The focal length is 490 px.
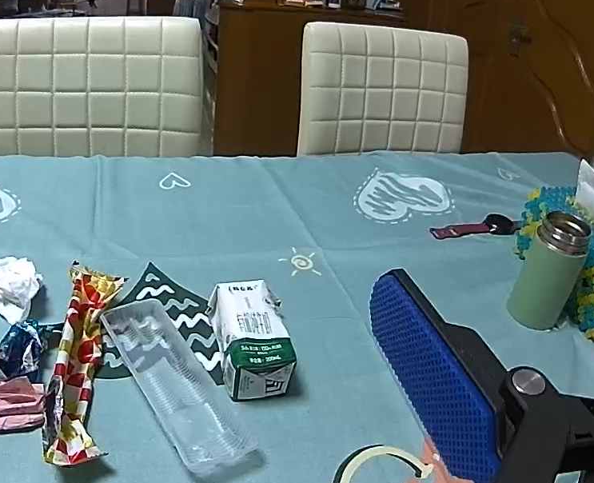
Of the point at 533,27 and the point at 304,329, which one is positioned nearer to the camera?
the point at 304,329

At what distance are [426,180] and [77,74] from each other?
592mm

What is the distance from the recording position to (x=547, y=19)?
1416 millimetres

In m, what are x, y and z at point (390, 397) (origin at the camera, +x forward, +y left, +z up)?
(0.388, -0.081, -0.128)

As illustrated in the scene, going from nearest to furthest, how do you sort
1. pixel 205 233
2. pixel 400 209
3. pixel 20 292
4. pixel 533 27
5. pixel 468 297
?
pixel 20 292, pixel 468 297, pixel 205 233, pixel 400 209, pixel 533 27

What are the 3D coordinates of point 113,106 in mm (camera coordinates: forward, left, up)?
(764, 306, 224)

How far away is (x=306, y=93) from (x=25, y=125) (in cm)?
51.2

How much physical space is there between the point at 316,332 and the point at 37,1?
212.06 inches

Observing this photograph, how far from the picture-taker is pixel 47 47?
0.691 meters

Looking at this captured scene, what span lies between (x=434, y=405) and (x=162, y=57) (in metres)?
0.778

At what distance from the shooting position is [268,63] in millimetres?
2010

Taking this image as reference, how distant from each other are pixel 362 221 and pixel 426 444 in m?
0.335

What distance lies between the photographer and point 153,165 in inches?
27.12

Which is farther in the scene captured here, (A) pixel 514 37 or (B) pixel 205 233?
(A) pixel 514 37

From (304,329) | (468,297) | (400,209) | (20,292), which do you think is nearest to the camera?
(20,292)

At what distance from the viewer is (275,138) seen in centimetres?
218.7

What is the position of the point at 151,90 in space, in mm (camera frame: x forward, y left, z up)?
(770, 240, 251)

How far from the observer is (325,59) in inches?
34.33

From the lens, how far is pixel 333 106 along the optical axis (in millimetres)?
914

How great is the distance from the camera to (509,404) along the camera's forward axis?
8.3 cm

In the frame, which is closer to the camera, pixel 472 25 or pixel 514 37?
pixel 514 37

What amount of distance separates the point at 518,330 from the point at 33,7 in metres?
5.506

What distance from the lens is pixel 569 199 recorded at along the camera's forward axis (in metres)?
0.555
